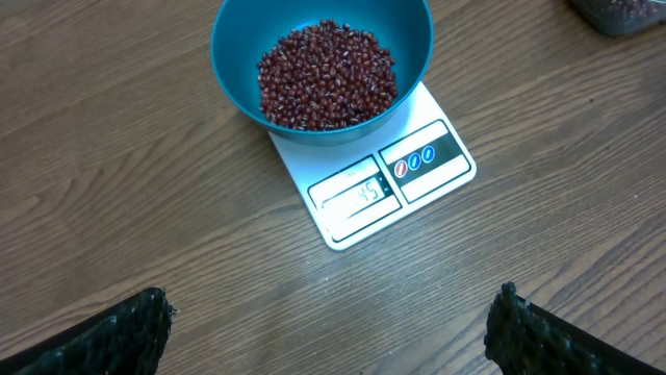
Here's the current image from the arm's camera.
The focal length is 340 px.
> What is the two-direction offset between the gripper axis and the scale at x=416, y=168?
right 7.5 cm; down 4.6 cm
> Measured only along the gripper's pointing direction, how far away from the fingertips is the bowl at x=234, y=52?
23.0 cm
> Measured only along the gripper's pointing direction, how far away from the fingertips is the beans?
23.7 cm
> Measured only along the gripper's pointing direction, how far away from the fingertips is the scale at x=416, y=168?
21.1 cm
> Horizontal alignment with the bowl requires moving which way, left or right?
left
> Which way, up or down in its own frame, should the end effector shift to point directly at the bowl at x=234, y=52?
up
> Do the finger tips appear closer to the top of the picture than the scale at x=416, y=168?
no
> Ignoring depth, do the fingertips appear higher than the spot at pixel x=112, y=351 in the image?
yes
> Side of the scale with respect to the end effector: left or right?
right
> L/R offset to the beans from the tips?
left 0.5 cm
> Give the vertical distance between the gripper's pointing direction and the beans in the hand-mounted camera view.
up 3.2 cm
